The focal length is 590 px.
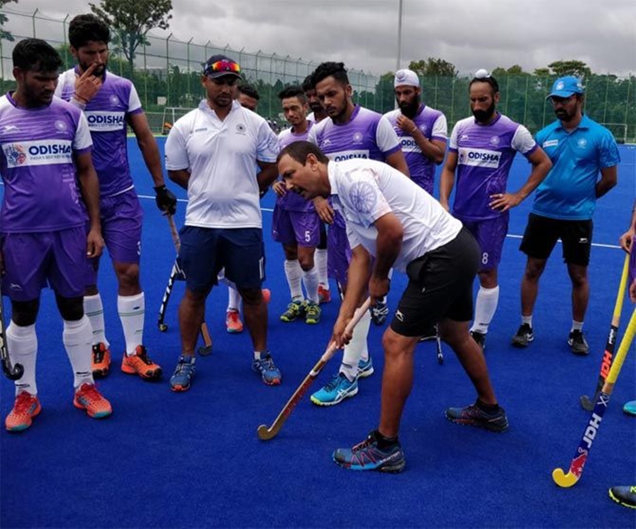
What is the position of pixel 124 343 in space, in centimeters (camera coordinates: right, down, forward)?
(-159, 65, 487)

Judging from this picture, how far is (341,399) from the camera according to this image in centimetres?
393

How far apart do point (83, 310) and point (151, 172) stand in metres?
1.22

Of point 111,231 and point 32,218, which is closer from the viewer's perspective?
point 32,218

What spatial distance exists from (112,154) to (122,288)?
3.12 ft

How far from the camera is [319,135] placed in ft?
14.1

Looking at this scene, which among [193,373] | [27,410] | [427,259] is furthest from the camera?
[193,373]

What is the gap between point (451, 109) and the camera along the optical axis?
40.0 m

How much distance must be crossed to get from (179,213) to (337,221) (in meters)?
6.84

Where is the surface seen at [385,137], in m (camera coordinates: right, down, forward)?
(0.47, -0.88, 4.08)

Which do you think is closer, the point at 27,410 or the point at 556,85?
the point at 27,410

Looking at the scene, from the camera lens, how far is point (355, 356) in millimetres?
3994

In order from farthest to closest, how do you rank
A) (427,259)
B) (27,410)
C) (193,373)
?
(193,373), (27,410), (427,259)

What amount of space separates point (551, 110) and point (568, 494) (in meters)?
39.8

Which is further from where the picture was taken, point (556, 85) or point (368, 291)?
point (556, 85)

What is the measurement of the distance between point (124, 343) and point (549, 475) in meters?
3.35

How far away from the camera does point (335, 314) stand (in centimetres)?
582

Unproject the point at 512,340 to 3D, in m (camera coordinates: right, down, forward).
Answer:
(1.65, 0.65, 5.03)

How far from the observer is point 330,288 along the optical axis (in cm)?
663

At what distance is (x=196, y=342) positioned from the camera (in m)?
4.61

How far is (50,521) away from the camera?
107 inches

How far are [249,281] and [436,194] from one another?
9587mm

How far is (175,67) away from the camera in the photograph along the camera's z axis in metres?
34.8
